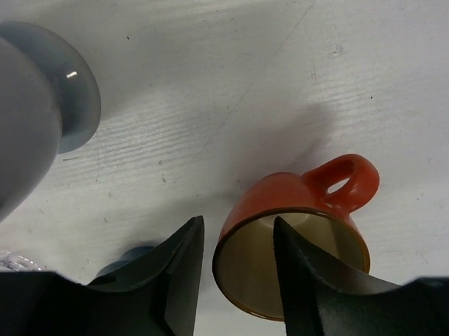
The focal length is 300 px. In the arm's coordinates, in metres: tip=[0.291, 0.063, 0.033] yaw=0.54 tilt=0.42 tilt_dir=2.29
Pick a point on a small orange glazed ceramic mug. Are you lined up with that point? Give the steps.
Small orange glazed ceramic mug: at (275, 193)
Spot straight below the gripper: (236, 213)
Offset right in the picture ≈ 0.018 m
Offset up in the picture ≈ 0.018 m
Picture right, in the arm's axes = (cos(yaw), sin(yaw)) = (cos(0.54), sin(0.54)) = (0.858, 0.514)
Picture up, in the arm's axes = (-sin(yaw), cos(yaw)) = (-0.514, 0.858)
Move = offset right × picture right + offset up × picture up = 0.018 × (0.858, 0.514) + 0.018 × (-0.514, 0.858) = (0.006, 0.025) m
Goal = tip + move = (0.291, 0.063) + (0.006, 0.025) = (0.297, 0.088) m
Length of the move = √(0.006² + 0.025²) = 0.026 m
Lined up (within 0.02 m)? 0.026 ≥ 0.02, so no
